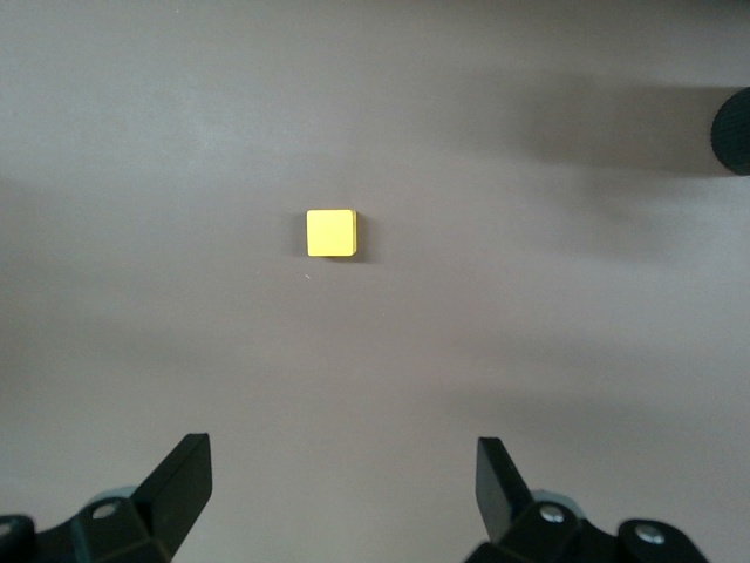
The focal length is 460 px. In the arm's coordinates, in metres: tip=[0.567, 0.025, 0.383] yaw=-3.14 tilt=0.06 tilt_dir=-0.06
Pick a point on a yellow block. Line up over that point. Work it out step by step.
Yellow block: pixel (332, 228)
Going straight down, the gripper lands at: (384, 297)
Gap right in the picture ~ -0.053 m
Gap up in the picture ~ 0.082 m
Picture right, in the arm's axes = (cos(yaw), sin(yaw)) = (cos(-3.14), sin(-3.14)) = (-1.000, -0.002)
Picture up, in the arm's axes = (-sin(yaw), cos(yaw)) = (0.002, -1.000)
Move = gap right * picture right + gap up * picture up = -0.053 * (-1.000, -0.002) + 0.082 * (0.002, -1.000) = (0.053, -0.082) m
Goal = tip + move = (0.567, 0.025) + (0.053, -0.082) = (0.620, -0.057) m
Length of the move = sqrt(0.053**2 + (-0.082)**2) = 0.098 m
Lined up to begin with (within 0.02 m)? 0.098 >= 0.02, so no
